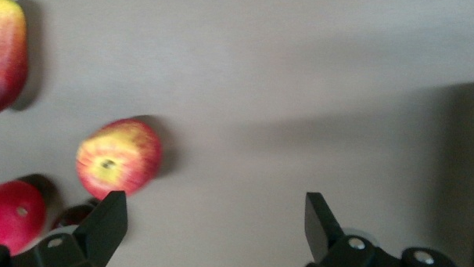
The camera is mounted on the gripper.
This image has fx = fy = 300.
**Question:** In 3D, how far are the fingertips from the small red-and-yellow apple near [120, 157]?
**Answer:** 13.1 centimeters, roughly.

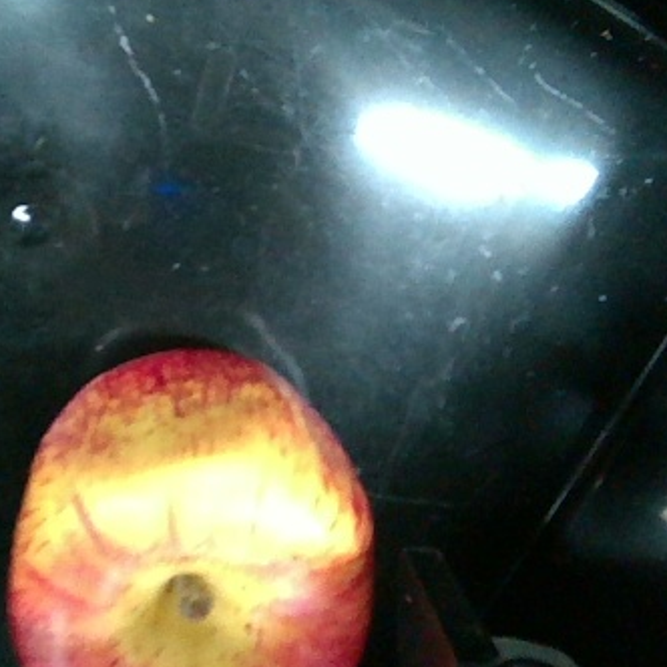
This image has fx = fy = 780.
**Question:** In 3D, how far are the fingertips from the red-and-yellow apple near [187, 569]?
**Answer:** 4.5 centimeters, roughly.

